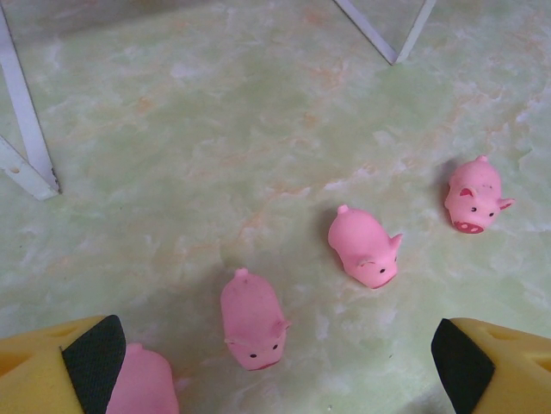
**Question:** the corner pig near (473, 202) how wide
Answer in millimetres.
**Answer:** ~38 millimetres

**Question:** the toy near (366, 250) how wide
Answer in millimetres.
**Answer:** ~43 millimetres

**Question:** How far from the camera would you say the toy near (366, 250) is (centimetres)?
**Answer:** ~18.4 centimetres

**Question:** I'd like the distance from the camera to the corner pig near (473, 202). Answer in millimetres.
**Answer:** ~205 millimetres

